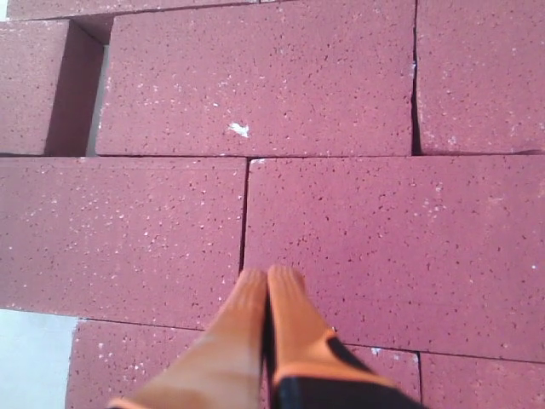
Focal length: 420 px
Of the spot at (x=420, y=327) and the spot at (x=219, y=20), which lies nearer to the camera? the spot at (x=420, y=327)
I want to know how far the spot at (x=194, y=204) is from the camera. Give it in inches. 11.8 inches
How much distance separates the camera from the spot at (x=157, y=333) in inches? 11.4 inches
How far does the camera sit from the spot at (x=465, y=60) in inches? 10.7 inches
